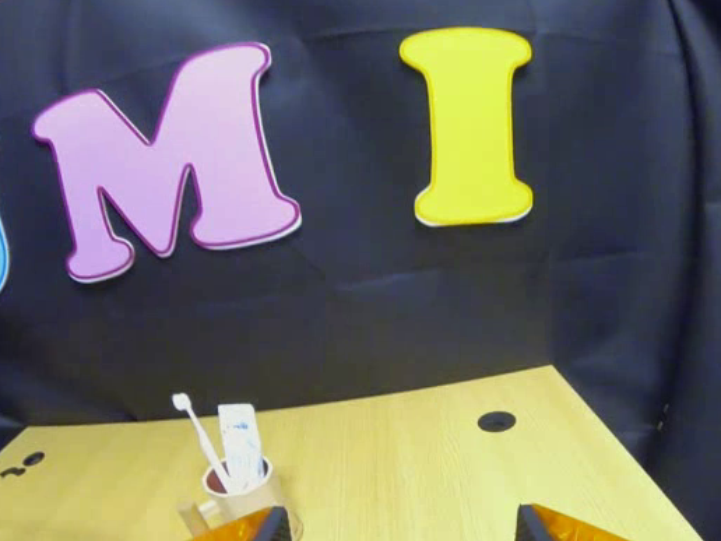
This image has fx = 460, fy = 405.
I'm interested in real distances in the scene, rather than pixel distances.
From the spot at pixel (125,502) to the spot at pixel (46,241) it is 462 millimetres.
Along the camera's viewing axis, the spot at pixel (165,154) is 560 millimetres out.
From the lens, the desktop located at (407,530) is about 405 millimetres away.
